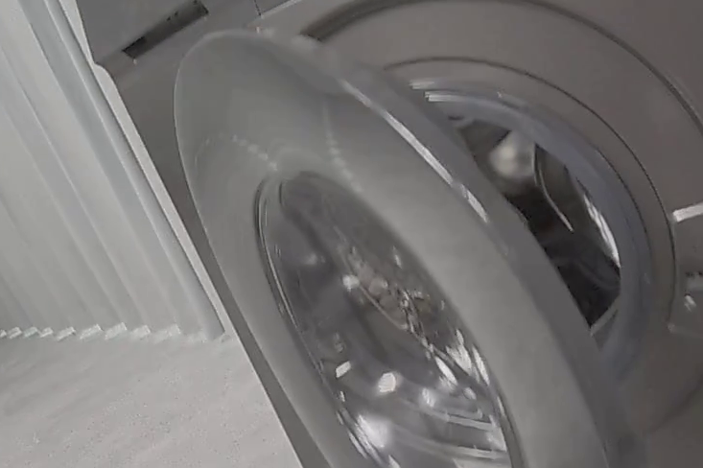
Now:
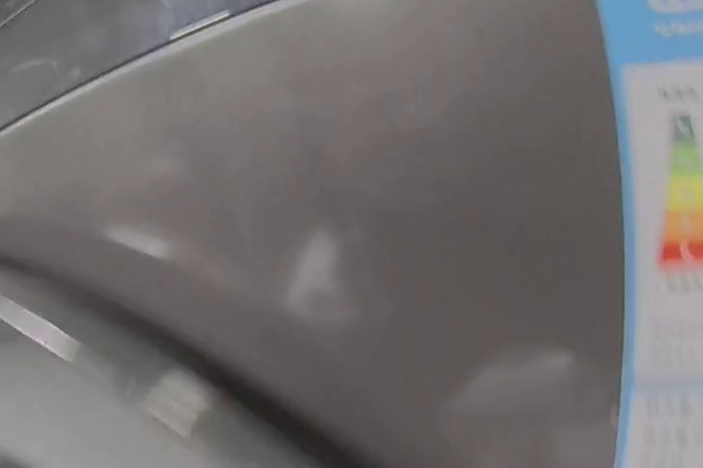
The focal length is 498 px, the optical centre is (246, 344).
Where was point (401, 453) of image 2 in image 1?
[656, 50]
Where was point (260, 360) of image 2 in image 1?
[599, 17]
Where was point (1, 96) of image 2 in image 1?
out of view
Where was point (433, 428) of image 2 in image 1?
[667, 36]
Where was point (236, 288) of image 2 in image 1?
out of view
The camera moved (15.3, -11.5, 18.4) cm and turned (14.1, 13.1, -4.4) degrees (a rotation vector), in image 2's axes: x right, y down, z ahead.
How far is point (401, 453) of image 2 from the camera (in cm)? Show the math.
Match in image 1: (656, 50)
Lens distortion: too large to triangulate
Estimated depth ≈ 10.5 cm
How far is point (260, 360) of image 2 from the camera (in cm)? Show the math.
Match in image 1: (599, 17)
Lens distortion: too large to triangulate
Estimated depth ≈ 11.2 cm
